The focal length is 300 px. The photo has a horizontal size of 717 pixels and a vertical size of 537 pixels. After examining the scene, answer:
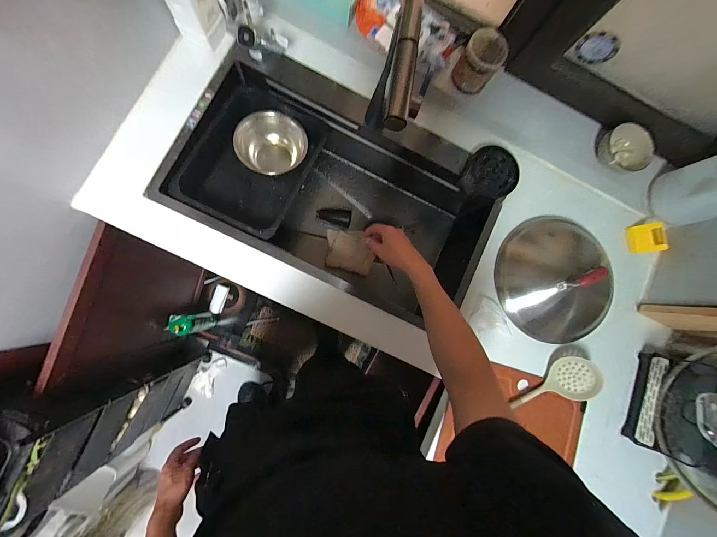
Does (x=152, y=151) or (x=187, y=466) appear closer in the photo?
(x=187, y=466)

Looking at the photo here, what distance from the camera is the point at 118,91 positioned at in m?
0.637

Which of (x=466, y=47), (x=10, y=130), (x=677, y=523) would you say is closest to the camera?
(x=10, y=130)

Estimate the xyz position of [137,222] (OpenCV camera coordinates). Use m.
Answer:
(-0.468, -0.097, 0.645)

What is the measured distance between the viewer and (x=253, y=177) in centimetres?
79.6

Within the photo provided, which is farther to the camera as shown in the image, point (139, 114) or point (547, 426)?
point (547, 426)

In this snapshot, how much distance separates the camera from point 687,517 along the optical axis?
703mm

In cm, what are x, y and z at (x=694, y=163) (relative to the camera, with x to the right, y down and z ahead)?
(75.7, -23.7, 68.7)

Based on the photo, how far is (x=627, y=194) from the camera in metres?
0.837

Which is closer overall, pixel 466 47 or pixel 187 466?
pixel 187 466

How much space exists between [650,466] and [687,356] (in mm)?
284

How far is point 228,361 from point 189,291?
397mm

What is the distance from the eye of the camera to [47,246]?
2.120 feet

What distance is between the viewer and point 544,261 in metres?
0.708

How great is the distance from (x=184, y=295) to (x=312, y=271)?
0.770m

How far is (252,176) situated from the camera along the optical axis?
2.609ft

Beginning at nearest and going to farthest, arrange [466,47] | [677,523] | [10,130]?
[10,130]
[466,47]
[677,523]

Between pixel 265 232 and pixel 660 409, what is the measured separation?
103.9 cm

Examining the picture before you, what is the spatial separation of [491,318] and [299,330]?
1.003 metres

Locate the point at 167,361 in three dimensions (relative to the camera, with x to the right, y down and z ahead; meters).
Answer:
(-0.681, 0.330, 1.087)

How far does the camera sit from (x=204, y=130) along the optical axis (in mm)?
690

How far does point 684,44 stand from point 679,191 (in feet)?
0.992

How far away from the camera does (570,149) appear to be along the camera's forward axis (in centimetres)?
85.8
